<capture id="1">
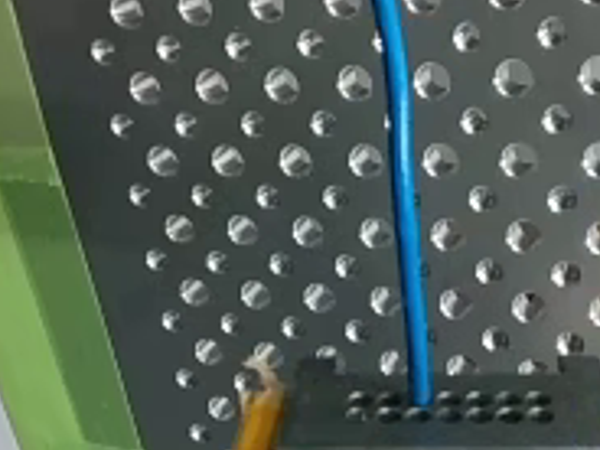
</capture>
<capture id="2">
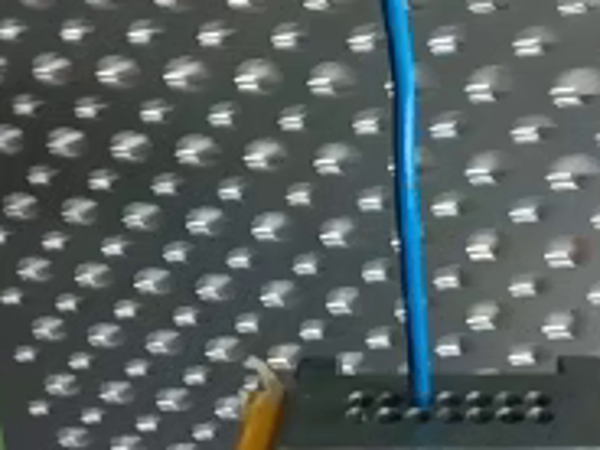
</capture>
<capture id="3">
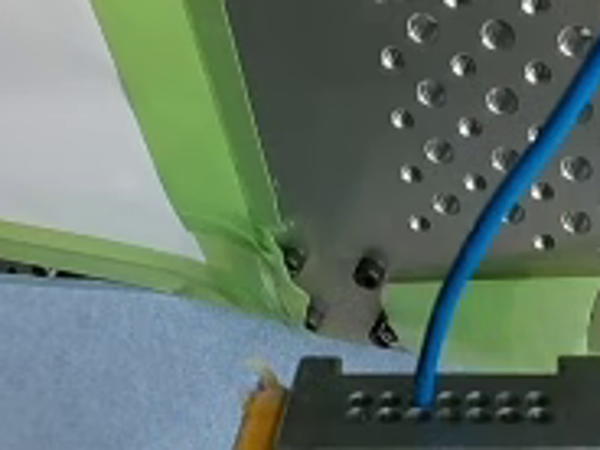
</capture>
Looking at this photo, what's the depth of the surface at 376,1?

about 0.259 m

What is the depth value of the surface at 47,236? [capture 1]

about 0.306 m

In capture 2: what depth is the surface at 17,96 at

about 0.283 m

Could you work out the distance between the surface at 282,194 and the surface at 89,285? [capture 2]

about 0.074 m

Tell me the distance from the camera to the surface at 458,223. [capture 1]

about 0.249 m

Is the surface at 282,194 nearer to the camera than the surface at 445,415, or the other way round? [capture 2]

the surface at 445,415

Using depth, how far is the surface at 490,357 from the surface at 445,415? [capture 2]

about 0.143 m

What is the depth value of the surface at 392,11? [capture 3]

about 0.259 m

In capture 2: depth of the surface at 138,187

about 0.278 m

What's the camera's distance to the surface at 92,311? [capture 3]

about 0.428 m

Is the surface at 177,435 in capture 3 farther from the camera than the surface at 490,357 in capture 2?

yes

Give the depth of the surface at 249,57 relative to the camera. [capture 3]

about 0.292 m

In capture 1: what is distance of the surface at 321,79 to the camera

about 0.248 m

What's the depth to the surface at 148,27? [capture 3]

about 0.301 m

